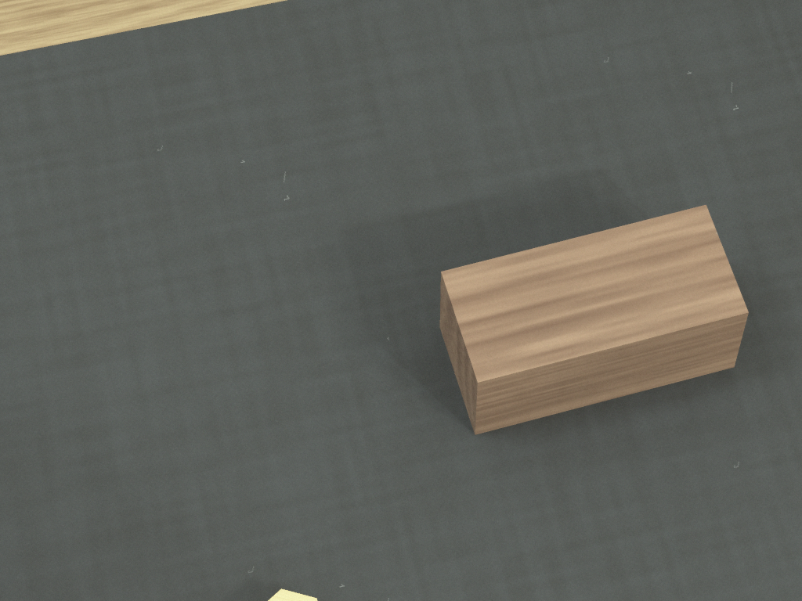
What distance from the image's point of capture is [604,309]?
0.745 metres

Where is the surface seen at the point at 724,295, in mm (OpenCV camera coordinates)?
(99, -2, 747)

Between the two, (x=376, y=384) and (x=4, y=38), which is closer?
(x=376, y=384)

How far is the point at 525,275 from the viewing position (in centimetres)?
75.1

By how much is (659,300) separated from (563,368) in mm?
37

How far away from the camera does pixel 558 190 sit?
0.809m

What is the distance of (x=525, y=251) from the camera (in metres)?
0.755

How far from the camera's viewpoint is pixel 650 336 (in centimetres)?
74.1

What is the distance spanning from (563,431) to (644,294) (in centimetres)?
5.3

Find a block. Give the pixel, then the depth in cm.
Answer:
(591, 318), 74.4 cm

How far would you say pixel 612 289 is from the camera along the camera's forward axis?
749 mm

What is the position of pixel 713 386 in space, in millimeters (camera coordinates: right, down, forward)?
(99, 27, 775)

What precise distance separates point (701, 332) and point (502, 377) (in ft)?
0.209

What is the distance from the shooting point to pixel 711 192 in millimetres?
808

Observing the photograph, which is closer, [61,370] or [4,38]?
[61,370]

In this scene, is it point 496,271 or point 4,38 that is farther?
point 4,38

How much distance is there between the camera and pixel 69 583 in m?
0.745

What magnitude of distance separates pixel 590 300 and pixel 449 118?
4.15 inches
